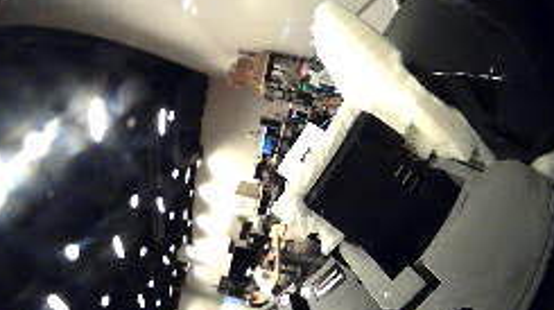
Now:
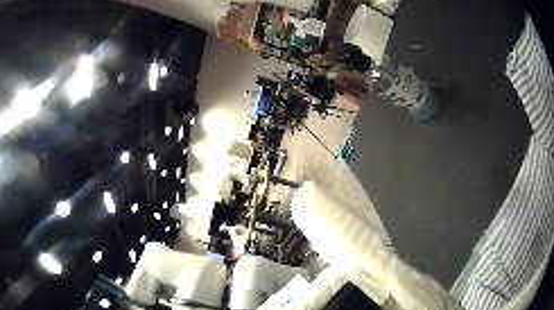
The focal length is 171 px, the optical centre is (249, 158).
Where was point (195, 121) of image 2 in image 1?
[201, 162]
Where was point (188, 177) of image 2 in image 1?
[195, 219]
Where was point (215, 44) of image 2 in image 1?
[220, 89]
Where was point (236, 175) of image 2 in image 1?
[245, 215]
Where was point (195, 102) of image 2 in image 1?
[200, 144]
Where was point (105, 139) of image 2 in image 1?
[115, 178]
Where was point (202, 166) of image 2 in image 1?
[208, 207]
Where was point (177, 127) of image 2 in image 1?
[184, 169]
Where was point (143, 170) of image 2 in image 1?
[151, 213]
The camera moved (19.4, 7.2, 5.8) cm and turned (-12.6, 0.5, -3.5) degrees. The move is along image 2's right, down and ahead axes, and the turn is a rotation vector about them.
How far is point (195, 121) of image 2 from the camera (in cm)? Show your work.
Same point in image 1: (201, 162)
Lens distortion: small
Without the rotation = (201, 162) rotated by (12.6, -0.5, 3.5) degrees = (199, 121)
Shift in x = 199 - 195 = 4 px, too small to triangulate
Depth by eye ≈ 652.3 cm
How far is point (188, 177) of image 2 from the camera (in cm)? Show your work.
Same point in image 1: (195, 219)
Lens distortion: small
Without the rotation = (195, 219) rotated by (12.6, -0.5, 3.5) degrees = (194, 176)
Shift in x = 194 - 188 = 6 px, too small to triangulate
Depth by eye ≈ 723.2 cm
